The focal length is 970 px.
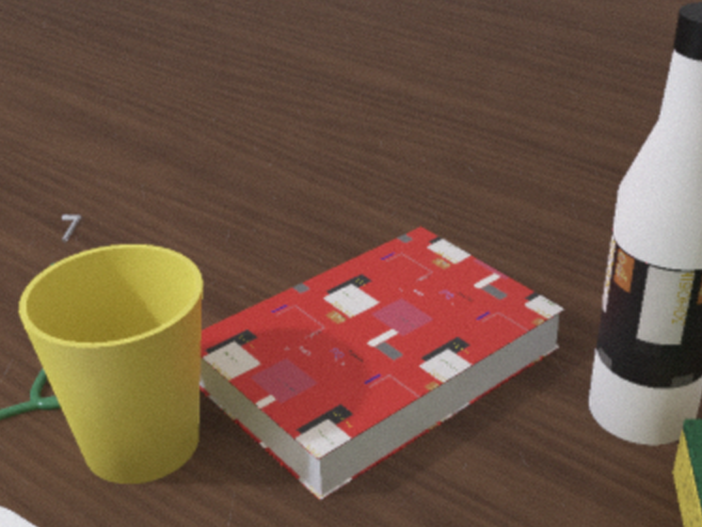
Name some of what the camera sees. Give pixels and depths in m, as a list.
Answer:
- bottle (672,239): 0.448 m
- cup (125,381): 0.460 m
- book (371,356): 0.542 m

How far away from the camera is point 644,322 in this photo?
1.569 ft

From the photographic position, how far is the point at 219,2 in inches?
44.93

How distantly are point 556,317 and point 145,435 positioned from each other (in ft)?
0.81

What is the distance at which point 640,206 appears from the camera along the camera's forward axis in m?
0.45

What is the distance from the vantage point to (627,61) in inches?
38.27

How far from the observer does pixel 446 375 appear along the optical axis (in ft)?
1.73

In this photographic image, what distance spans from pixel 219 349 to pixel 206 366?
1.2 centimetres

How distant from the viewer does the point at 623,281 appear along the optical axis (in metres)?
0.48

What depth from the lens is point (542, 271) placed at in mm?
660

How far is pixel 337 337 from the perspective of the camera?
0.56 m

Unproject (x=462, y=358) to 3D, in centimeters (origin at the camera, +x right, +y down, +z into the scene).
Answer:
(6.2, 5.3, 53.8)

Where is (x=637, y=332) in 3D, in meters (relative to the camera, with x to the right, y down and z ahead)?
(0.145, 0.035, 0.483)
